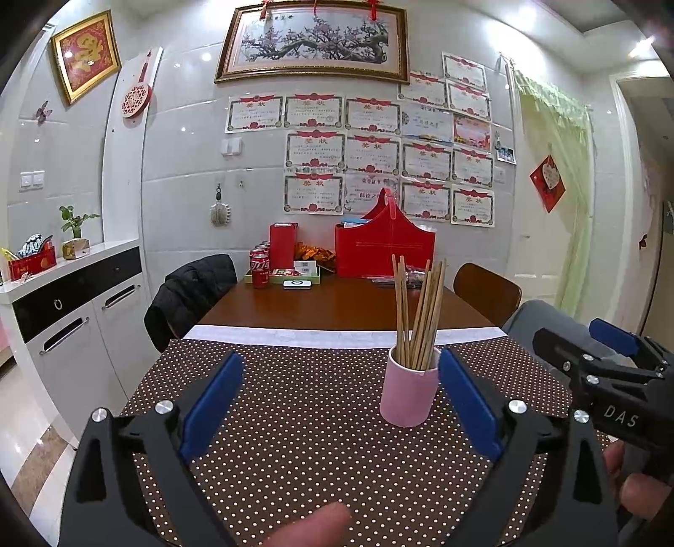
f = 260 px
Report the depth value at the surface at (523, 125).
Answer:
Maybe 109.2cm.
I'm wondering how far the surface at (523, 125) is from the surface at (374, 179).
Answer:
Approximately 110.3cm.
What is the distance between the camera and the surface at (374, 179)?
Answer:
Approximately 113.1cm.
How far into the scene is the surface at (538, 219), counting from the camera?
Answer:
134.7cm from the camera.
